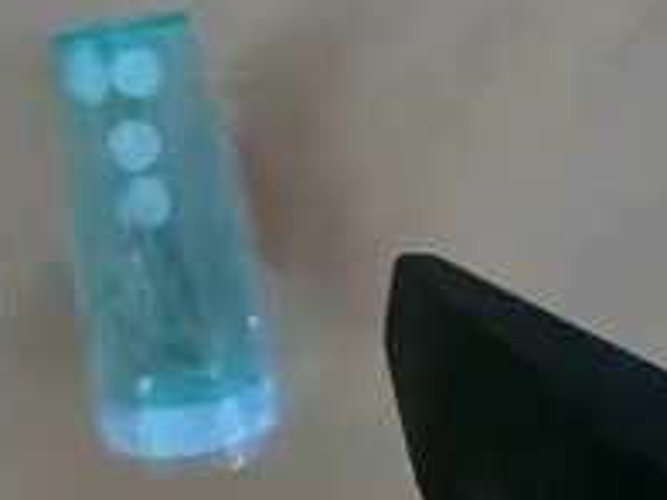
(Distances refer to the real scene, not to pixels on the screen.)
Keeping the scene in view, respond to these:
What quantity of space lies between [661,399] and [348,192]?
0.360 feet

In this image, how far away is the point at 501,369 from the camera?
0.279 ft

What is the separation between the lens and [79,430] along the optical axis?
178 millimetres

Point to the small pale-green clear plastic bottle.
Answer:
[158, 229]

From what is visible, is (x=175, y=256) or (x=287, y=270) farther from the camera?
(x=287, y=270)

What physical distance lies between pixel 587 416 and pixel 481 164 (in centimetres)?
12.1

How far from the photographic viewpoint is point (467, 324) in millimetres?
91

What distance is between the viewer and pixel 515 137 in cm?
19.6

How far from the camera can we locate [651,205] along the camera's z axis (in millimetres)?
205

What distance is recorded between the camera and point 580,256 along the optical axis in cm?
20.2

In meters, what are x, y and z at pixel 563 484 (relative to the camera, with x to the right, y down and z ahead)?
(0.014, 0.015, 0.079)

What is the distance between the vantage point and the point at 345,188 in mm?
187

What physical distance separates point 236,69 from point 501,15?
0.153 ft

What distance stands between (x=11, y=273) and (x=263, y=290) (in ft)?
0.14

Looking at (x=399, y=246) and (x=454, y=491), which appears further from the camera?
(x=399, y=246)

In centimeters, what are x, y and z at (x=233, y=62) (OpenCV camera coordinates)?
(-1.6, -3.0, 17.9)

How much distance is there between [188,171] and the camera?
167 mm

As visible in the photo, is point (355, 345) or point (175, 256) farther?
point (355, 345)
